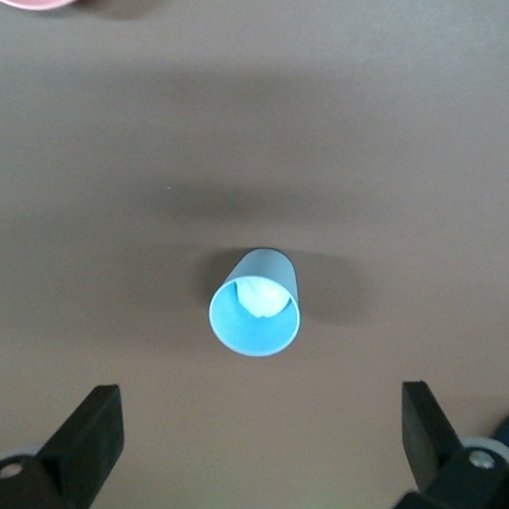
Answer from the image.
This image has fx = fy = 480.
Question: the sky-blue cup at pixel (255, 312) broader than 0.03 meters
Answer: yes

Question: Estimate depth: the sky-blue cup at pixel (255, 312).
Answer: 45.4 centimeters

